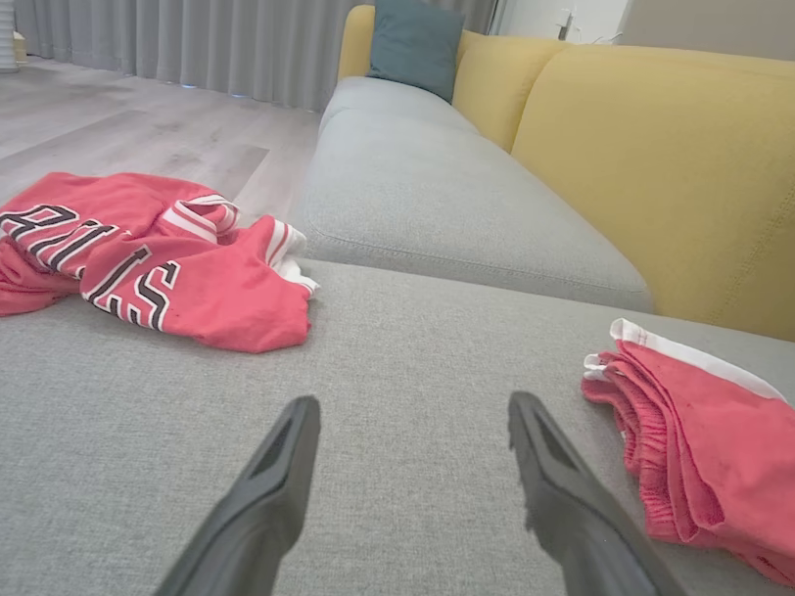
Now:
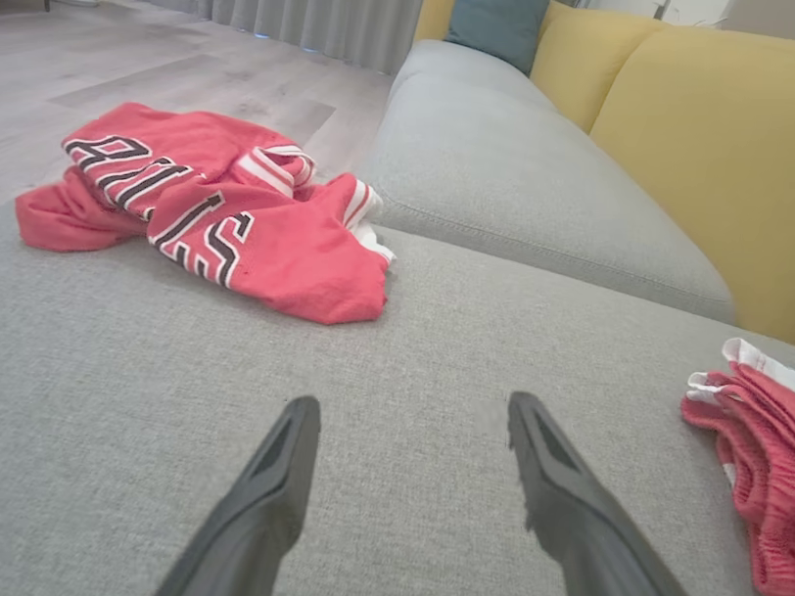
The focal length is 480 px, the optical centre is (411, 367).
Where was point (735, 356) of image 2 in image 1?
[620, 335]
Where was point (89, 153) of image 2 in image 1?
[19, 223]
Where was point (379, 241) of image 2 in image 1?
[303, 273]
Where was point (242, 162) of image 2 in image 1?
[166, 216]
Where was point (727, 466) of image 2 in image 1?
[623, 433]
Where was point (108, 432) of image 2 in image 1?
[57, 469]
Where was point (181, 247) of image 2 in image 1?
[113, 299]
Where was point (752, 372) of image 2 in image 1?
[634, 347]
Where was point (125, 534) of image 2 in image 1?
[80, 554]
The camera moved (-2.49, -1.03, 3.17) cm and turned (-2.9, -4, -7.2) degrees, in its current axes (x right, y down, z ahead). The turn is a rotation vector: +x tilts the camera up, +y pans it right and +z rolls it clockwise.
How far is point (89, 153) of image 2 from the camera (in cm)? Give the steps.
Same point in image 1: (19, 223)
Lens distortion: too large to triangulate
Depth by eye ~ 27.5 cm
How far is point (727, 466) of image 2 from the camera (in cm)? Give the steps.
Same point in image 1: (623, 433)
Lens distortion: small
Without the rotation = (623, 433) rotated by (2.9, 4, 7.2) degrees = (654, 439)
Disparity in x = 654 - 727 = -73 px
Pixels from centre = 654 - 411 = 243 px
Depth = (focal length * move right - pixels from centre * move ahead) / disparity = (480 * (-2.49) - 243 * 3.17) / (-73) = (-1195.2 - 770.31) / (-73) = -1965.51 / (-73) = 26.9 cm
